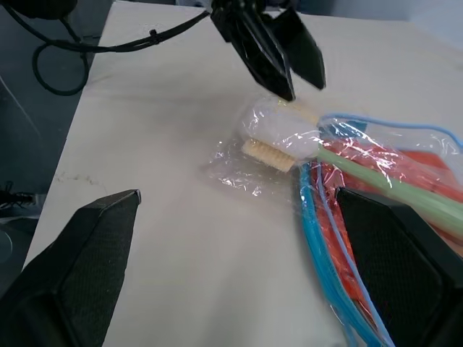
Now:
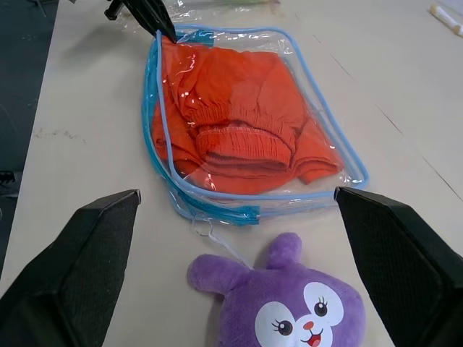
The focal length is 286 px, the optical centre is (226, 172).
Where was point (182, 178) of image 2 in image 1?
moved
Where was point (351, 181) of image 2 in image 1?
hidden
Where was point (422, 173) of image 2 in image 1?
out of view
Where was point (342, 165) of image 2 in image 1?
hidden
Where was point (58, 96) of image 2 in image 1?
[85, 139]
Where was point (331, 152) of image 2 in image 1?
hidden
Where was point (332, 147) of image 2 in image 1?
hidden
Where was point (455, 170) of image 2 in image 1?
out of view
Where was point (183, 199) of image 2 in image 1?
moved
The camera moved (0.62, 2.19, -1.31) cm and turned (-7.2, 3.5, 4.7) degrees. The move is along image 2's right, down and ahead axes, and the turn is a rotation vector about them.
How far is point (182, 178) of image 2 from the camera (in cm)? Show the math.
In image 1: it moved, so can't triangulate
Depth ≈ 23.2 cm
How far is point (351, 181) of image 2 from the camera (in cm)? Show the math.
In image 1: hidden, so can't triangulate
Depth ≈ 27.2 cm
